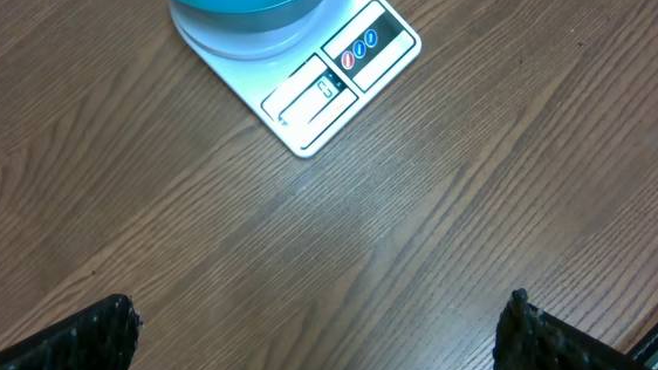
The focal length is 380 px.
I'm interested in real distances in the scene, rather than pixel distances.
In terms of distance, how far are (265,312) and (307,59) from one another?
22.2 centimetres

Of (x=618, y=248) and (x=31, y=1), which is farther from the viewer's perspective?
(x=31, y=1)

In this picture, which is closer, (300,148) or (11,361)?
(11,361)

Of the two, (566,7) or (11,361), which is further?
(566,7)

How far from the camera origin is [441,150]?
34.1 cm

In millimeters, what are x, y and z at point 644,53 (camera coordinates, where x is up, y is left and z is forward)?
(121, -289, 350)

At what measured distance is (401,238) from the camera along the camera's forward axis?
1.092 ft

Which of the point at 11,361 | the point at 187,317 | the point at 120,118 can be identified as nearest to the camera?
the point at 11,361

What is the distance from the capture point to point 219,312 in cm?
32.7

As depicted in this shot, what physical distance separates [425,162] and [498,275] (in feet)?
0.378

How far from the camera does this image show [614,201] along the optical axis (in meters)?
0.335

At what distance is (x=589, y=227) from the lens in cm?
33.2

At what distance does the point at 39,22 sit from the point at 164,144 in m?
0.180

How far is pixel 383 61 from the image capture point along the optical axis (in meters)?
0.335

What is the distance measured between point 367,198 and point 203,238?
0.489ft

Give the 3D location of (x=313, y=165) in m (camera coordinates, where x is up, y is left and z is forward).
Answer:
(0.017, 0.014, 0.341)

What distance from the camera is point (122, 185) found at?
34.1 centimetres

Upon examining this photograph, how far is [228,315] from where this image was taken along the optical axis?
0.327 metres

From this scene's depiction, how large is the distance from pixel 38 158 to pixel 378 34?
0.333m

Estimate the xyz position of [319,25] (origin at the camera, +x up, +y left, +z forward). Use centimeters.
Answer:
(14.0, 0.9, 33.2)

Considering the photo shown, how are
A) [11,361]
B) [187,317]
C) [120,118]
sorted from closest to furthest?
[11,361], [187,317], [120,118]

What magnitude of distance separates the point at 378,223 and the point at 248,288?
127mm

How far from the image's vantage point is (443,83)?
0.348m
